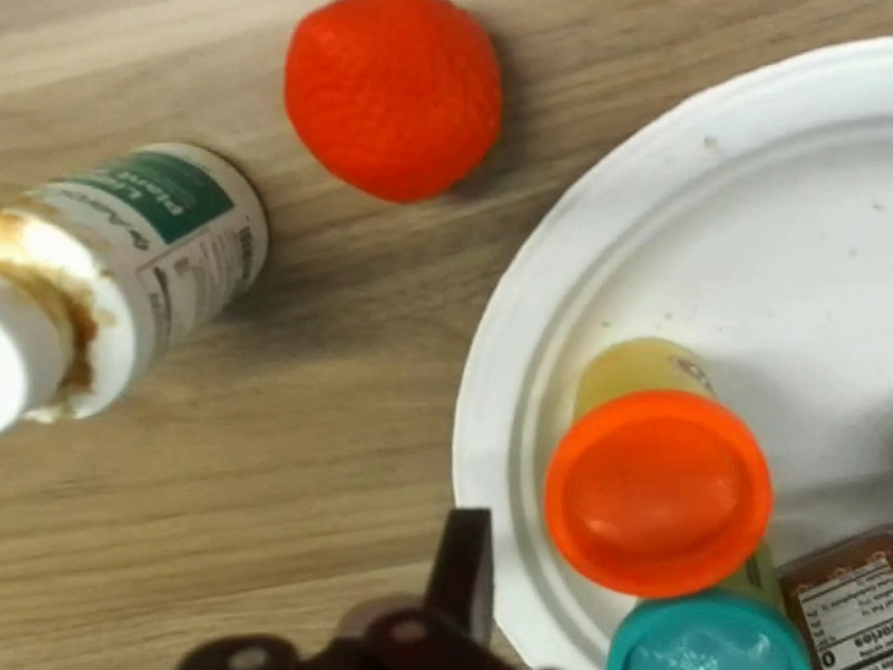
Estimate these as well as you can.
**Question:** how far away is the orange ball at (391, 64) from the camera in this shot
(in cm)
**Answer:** ~17.2cm

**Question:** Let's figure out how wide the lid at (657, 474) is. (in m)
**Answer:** ~0.049m

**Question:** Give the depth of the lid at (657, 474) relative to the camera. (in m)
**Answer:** ~0.197m

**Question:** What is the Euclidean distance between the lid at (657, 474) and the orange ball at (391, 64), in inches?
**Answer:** ~3.9in

